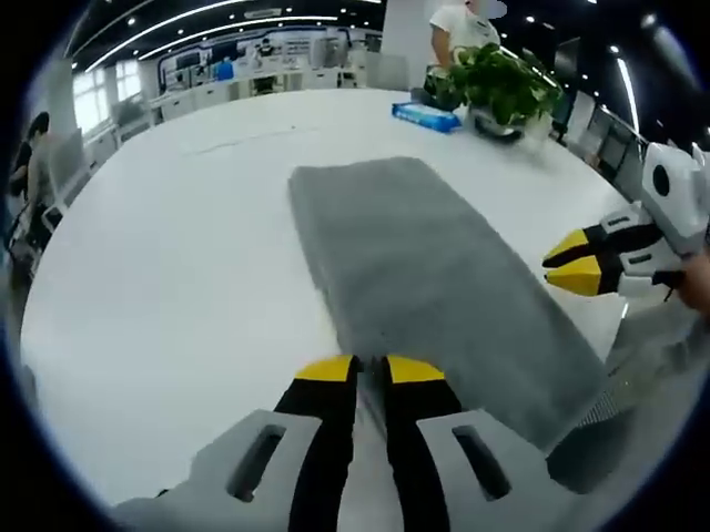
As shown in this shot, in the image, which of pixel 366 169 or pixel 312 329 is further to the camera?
pixel 366 169

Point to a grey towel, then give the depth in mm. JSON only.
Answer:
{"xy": [422, 267], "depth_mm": 174}

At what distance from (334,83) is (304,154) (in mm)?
2587

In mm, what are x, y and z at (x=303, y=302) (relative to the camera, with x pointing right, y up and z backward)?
(-43, -31, -163)

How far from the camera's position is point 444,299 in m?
0.156

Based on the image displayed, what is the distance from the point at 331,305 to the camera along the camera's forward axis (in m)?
0.161

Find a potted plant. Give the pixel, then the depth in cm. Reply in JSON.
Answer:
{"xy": [499, 83], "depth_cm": 39.0}

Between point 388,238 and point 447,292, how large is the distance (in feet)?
0.212

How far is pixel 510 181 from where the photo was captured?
1.170 ft

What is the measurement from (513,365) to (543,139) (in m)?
0.717

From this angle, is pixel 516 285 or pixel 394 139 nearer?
pixel 516 285

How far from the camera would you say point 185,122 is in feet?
1.762

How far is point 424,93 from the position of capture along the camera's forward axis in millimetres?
540

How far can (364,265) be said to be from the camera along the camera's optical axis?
169mm

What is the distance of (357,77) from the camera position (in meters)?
2.236

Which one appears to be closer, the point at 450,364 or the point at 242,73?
the point at 450,364

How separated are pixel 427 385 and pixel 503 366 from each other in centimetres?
8.5

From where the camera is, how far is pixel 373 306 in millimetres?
148

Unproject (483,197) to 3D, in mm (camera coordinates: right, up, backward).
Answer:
(167, 86, -292)

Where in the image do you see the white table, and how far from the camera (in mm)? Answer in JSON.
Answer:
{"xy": [166, 254], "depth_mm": 176}

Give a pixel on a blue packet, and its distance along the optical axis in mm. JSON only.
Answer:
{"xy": [425, 115], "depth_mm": 488}
